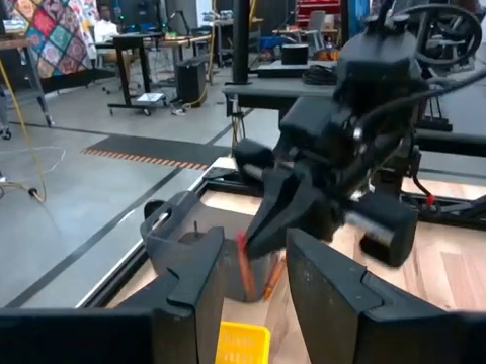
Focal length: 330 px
**Question:** Would moving the gripper 9 cm in its pointing direction leave it still before the yellow bin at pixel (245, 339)?
Options: No | Yes
**Answer:** Yes

**Question:** by how far is the yellow bin above or below the gripper axis in the wrist cam image
Options: down 22.1 cm | up 22.1 cm
**Answer:** down 22.1 cm

